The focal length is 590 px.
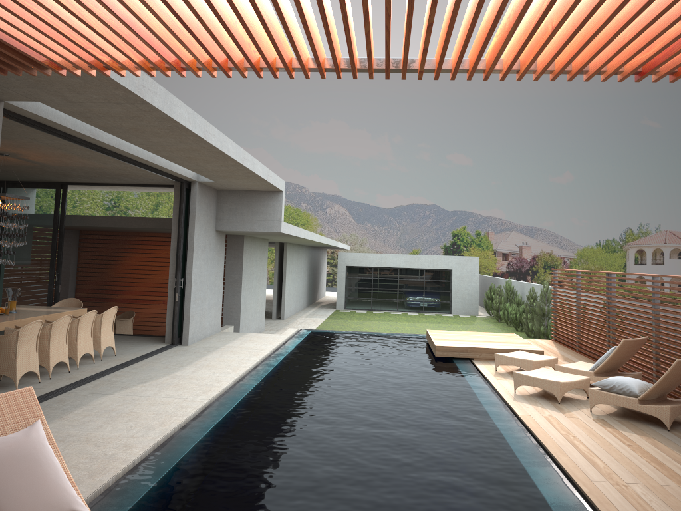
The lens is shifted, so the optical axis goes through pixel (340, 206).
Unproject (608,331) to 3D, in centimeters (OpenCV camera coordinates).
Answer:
(495, 231, 1087)

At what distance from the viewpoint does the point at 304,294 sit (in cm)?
2833

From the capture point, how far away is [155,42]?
3.63m

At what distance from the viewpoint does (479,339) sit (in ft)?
40.2

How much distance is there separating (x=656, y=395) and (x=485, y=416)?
207 centimetres

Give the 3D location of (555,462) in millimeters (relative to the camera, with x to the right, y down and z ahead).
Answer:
(3295, 3928, 9001)

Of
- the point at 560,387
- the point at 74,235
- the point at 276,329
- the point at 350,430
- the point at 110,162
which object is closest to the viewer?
the point at 350,430

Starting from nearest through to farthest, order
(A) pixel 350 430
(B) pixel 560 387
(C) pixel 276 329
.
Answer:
(A) pixel 350 430 < (B) pixel 560 387 < (C) pixel 276 329

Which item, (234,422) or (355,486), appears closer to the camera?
(355,486)

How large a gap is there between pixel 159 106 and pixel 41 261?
336 inches

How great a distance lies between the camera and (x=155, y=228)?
1347cm

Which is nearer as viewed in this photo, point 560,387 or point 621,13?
point 621,13

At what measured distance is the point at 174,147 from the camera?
8113 mm

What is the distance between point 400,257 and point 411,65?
24.8 m

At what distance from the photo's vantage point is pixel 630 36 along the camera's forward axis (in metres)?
3.21

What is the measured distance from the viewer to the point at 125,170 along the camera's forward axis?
1057cm

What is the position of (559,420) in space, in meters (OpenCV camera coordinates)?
(2.59, 2.54, 6.96)

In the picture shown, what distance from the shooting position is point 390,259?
2848cm

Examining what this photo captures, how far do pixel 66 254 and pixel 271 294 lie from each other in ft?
73.0

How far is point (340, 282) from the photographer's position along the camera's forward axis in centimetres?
2857

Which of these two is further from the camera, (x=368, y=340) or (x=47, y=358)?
(x=368, y=340)

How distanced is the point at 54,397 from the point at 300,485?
4052mm

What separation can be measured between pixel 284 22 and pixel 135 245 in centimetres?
1455
